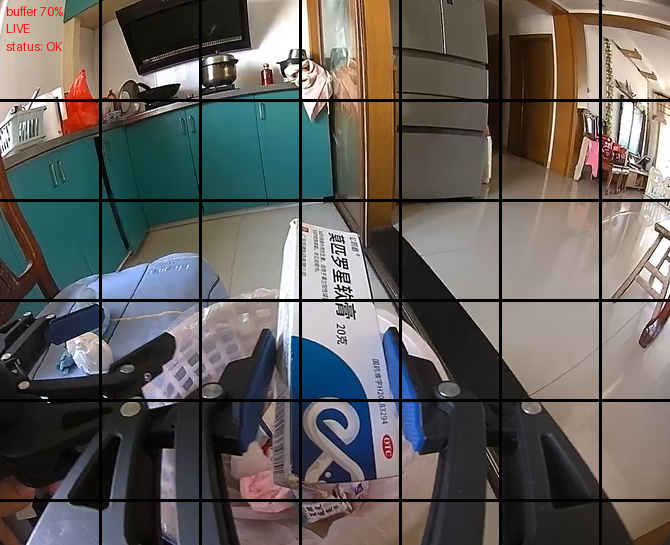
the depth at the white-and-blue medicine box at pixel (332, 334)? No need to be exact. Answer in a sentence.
The range from the camera to the white-and-blue medicine box at pixel (332, 334) is 5 inches.

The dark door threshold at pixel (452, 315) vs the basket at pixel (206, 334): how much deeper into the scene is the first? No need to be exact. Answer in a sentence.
Along the depth axis, the dark door threshold at pixel (452, 315) lies beyond the basket at pixel (206, 334) by 25 inches.

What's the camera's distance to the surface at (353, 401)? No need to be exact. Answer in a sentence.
The surface at (353, 401) is at a depth of 4 inches.

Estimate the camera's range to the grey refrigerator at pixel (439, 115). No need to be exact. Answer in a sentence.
Looking through the camera, the grey refrigerator at pixel (439, 115) is about 58 inches away.

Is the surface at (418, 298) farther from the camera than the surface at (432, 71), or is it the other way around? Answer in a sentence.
Depth comparison of the surface at (418, 298) and the surface at (432, 71): the farther is the surface at (432, 71).

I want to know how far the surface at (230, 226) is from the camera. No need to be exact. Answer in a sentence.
Seen from the camera, the surface at (230, 226) lies at a depth of 63 inches.

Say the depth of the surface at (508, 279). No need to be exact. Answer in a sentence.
Looking through the camera, the surface at (508, 279) is about 44 inches away.

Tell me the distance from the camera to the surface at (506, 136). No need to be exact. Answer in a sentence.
The surface at (506, 136) has a depth from the camera of 145 inches.

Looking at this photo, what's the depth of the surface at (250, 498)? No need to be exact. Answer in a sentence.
The surface at (250, 498) is at a depth of 9 inches.

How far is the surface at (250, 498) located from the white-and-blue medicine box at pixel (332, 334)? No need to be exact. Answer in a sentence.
A string stretched from the surface at (250, 498) to the white-and-blue medicine box at pixel (332, 334) would measure 10 inches.

